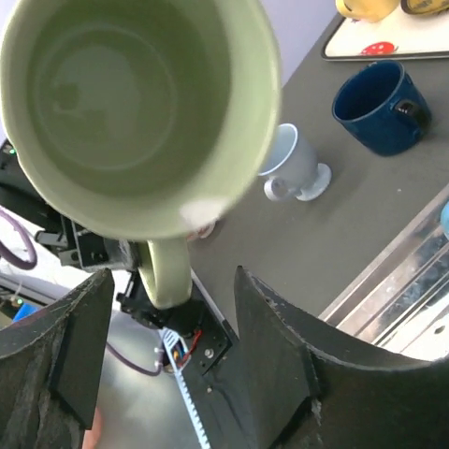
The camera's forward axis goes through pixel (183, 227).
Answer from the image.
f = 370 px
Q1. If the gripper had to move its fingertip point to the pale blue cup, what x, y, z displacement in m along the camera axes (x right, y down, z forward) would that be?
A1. [0.153, -0.102, 0.347]

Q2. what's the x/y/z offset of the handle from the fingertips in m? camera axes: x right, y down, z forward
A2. [-0.003, -0.003, -0.010]

